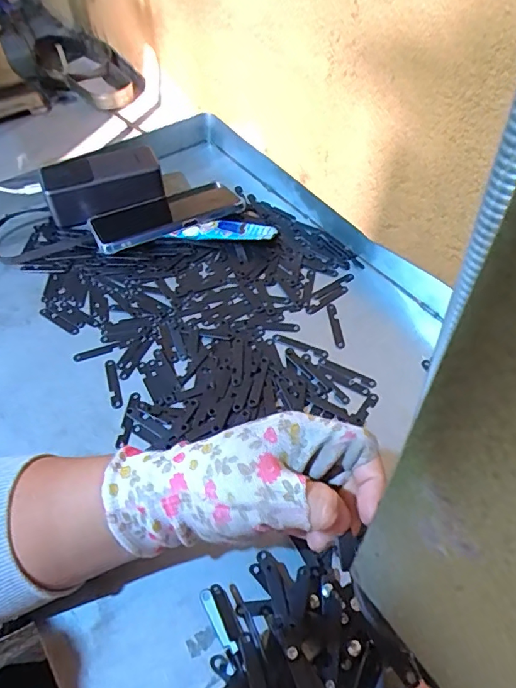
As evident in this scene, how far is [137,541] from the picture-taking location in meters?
0.273

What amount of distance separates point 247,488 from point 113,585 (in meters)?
0.147

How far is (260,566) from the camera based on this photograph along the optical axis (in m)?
0.328

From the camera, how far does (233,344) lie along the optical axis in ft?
1.466

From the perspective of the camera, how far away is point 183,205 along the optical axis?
24.51 inches

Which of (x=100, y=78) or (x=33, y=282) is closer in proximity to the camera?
(x=33, y=282)

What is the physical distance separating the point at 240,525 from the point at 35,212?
0.466 metres

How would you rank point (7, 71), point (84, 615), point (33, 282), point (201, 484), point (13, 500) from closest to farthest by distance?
point (201, 484) < point (13, 500) < point (84, 615) < point (33, 282) < point (7, 71)

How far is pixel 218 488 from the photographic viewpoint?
0.246 meters

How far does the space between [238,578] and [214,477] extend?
0.391ft

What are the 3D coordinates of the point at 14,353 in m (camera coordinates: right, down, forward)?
(-0.219, 0.008, 0.450)

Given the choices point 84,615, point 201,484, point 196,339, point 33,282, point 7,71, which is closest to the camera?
point 201,484

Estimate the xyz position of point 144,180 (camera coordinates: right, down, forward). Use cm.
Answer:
(-12.7, -18.3, 56.1)

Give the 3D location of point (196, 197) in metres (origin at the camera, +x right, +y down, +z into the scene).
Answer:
(-0.076, -0.181, 0.621)

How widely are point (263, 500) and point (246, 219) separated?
38.5 cm

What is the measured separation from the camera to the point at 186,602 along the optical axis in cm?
31.9

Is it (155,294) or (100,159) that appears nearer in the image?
(155,294)

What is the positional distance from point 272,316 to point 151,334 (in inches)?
4.45

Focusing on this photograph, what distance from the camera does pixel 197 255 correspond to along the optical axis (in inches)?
20.70

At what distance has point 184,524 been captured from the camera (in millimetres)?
263

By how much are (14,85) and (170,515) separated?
2385 millimetres

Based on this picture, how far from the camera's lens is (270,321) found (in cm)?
46.6

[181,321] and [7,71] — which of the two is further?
[7,71]
